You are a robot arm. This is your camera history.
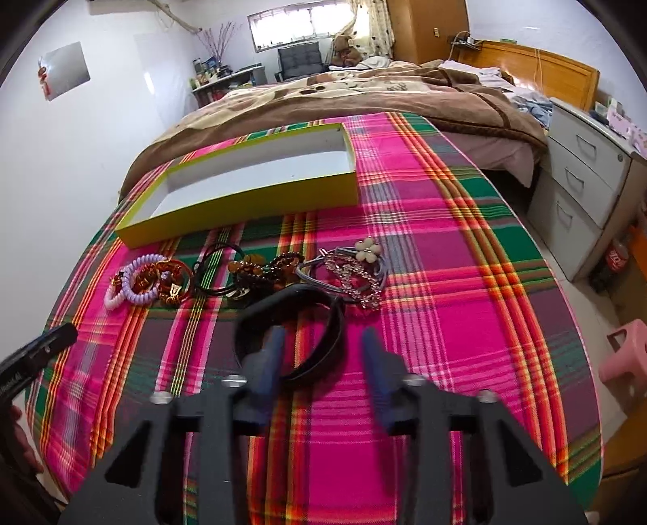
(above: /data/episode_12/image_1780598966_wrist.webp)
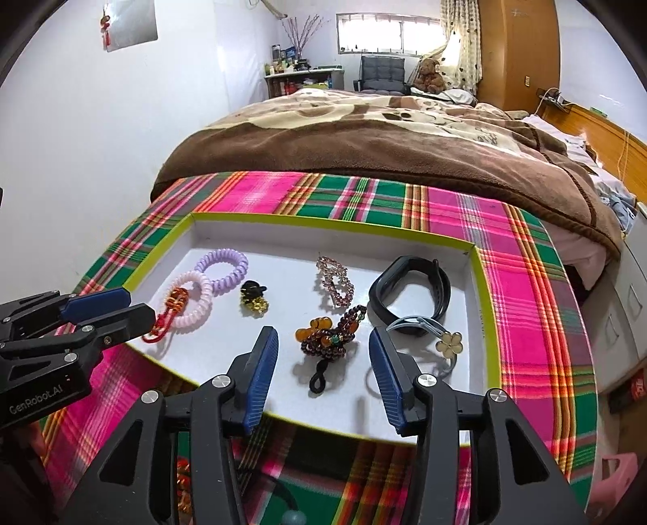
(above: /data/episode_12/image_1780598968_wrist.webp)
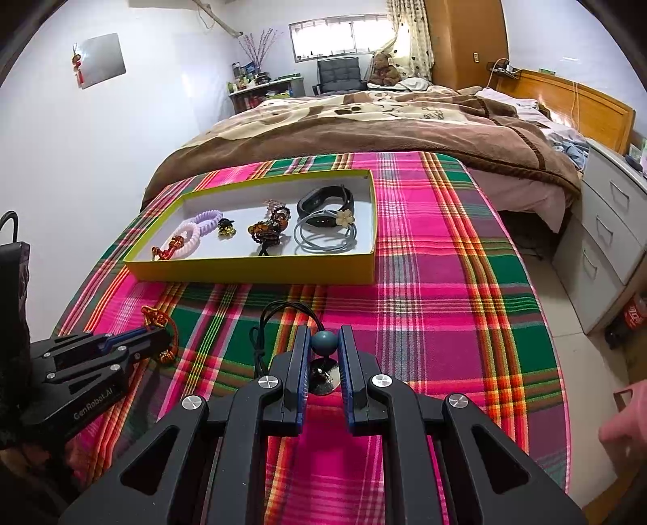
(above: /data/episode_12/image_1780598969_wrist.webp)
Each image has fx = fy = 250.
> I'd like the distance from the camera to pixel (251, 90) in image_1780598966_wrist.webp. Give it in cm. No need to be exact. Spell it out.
one hundred thirty-seven centimetres
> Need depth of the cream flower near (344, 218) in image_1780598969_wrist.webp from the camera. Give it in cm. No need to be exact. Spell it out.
twenty-two centimetres
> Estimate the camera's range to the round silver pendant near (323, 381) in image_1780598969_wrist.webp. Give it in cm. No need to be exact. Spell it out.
ten centimetres
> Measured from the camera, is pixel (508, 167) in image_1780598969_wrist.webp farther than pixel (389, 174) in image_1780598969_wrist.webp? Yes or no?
yes
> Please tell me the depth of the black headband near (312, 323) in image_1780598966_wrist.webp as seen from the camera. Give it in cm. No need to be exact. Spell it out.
fourteen centimetres
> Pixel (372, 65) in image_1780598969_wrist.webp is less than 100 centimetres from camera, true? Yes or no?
no
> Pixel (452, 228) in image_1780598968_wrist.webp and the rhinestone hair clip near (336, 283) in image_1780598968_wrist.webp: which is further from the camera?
pixel (452, 228) in image_1780598968_wrist.webp
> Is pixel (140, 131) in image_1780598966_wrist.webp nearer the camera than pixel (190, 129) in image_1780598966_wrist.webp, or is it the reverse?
pixel (190, 129) in image_1780598966_wrist.webp
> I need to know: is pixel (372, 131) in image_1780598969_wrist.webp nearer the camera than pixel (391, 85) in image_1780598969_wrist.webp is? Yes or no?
yes
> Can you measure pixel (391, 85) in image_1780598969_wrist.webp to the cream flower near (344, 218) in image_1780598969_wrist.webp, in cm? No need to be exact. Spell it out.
two hundred sixty-one centimetres
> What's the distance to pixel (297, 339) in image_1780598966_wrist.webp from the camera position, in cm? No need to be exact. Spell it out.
fourteen centimetres
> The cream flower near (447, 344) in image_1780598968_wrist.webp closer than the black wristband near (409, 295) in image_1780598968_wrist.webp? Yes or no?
yes
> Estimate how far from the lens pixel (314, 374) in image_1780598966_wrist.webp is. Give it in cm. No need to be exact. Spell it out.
twelve centimetres
